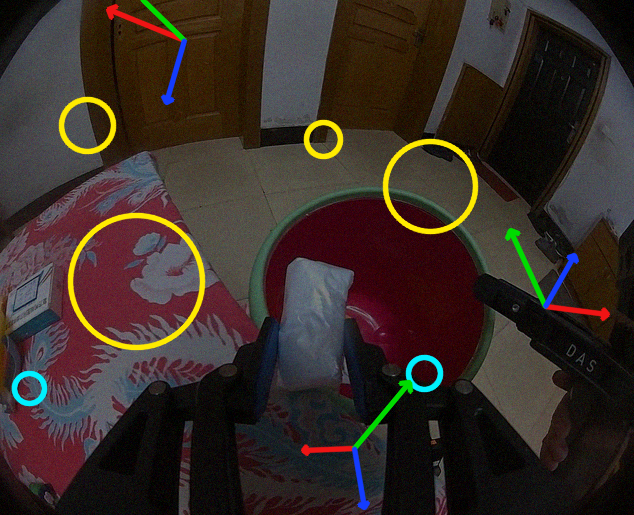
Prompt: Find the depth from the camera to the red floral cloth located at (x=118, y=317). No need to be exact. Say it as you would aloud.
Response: five inches

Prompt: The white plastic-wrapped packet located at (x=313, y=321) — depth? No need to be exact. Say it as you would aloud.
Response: five inches

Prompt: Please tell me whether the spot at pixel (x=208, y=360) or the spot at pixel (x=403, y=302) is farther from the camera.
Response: the spot at pixel (x=403, y=302)

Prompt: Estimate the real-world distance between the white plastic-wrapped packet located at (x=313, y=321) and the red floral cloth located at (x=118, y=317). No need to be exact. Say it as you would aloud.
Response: five inches

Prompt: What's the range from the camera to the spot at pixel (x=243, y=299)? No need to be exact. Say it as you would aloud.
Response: thirty inches

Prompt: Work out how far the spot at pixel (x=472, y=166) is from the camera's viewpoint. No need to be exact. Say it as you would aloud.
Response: seventy inches

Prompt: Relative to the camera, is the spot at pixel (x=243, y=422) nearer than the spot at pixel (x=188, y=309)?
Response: yep

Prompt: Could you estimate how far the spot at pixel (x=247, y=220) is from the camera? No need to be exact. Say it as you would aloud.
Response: thirty-eight inches

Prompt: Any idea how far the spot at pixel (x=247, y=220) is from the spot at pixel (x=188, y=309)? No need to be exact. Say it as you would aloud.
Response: thirty-four inches

